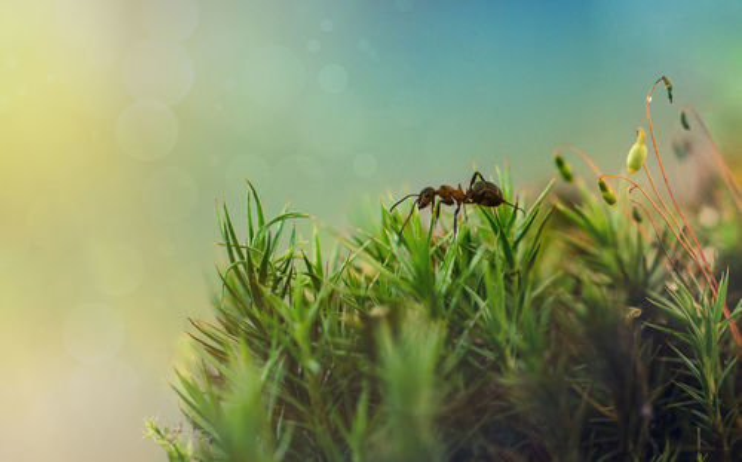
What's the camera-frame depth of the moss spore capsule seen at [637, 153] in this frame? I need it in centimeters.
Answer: about 5.9 cm
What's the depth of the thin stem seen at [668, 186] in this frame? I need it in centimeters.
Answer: about 5.9 cm
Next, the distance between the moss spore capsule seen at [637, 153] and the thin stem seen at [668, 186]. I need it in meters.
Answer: about 0.003 m
